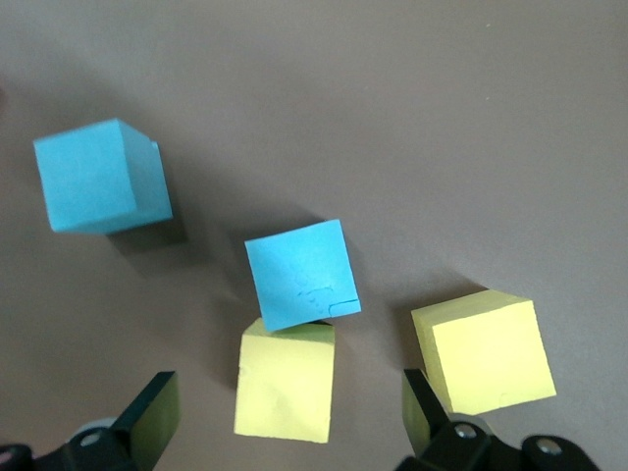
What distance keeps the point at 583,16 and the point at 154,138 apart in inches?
13.75

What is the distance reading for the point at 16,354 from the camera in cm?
30.4

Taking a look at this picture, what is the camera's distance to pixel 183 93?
305 mm

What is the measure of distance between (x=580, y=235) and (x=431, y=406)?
0.242 m

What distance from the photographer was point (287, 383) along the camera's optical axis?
23.5 centimetres

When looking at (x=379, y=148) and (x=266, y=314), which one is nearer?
(x=266, y=314)

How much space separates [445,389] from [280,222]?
6.49 inches

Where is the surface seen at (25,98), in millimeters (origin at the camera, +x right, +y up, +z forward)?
(-241, 114, 311)

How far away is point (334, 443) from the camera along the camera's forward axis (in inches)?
11.46

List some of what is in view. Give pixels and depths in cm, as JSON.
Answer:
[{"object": "light blue cube", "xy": [299, 273], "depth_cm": 23.8}, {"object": "yellow cube", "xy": [286, 381], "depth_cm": 23.5}]

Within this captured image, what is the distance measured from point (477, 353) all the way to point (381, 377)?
0.085 metres

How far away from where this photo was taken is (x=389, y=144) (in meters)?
0.296

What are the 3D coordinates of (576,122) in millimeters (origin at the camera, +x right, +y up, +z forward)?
(200, 88, 289)

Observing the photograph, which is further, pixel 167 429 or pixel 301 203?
pixel 301 203

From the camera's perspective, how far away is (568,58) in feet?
0.954

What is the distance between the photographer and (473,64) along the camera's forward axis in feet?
0.965

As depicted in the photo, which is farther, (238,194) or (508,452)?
(238,194)

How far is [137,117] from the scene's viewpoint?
1.003ft
